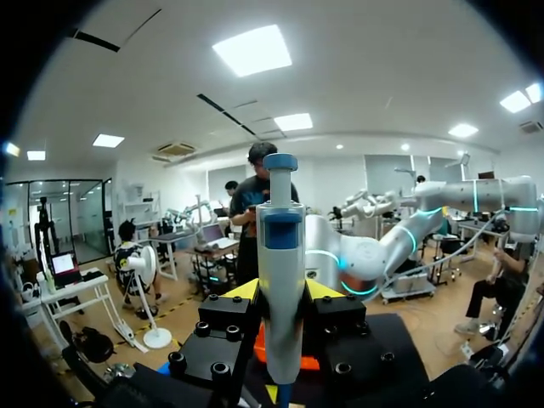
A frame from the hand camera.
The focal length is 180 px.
What's the z-distance of the pipette near (x=280, y=256) from the camera? [metres] A rough figure will do.
Answer: 0.1 metres.
How far away from the viewer does pixel (x=355, y=124) sit?
A. 2.9 metres B. 1.7 metres
Answer: A
Work out how far pixel (x=365, y=279) is from the camera's viewpoint.
A. 1.1 metres B. 0.6 metres C. 0.3 metres D. 2.0 metres
Answer: C
